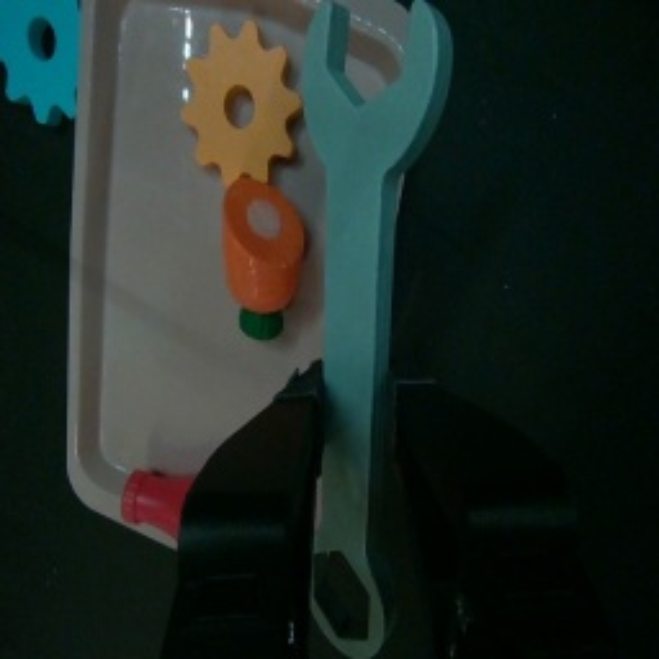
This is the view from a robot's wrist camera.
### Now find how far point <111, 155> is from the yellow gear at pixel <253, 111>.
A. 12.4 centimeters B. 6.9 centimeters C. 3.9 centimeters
B

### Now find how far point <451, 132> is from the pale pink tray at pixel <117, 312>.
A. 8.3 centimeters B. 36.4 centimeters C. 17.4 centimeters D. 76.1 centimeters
C

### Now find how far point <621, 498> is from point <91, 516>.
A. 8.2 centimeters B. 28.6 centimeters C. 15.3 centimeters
B

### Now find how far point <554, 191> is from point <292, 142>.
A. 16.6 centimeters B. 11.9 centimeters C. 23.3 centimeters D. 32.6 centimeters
B

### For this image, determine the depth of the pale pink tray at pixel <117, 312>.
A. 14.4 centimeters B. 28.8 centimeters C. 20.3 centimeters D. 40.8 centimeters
C

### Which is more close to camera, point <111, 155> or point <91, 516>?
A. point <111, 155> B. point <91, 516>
A

